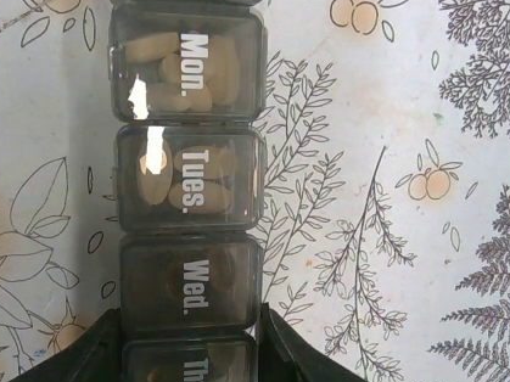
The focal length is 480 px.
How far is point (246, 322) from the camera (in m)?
0.136
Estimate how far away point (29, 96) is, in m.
0.133
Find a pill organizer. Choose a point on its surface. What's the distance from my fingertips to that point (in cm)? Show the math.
Where the fingertips would meet: at (192, 320), depth ≈ 14.9 cm
Pill organizer: at (186, 61), depth ≈ 11.8 cm
Ahead = object depth - fingertip depth = 11.8 - 14.9 = -3.1 cm
Right of the fingertips ≈ -0.1 cm
Down from the fingertips ≈ -6.8 cm
Straight-line distance = √(ahead² + right² + down²) = √((-3.1)² + (-0.1)² + (-6.8)²) = 7.5 cm
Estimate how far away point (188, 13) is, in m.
0.116
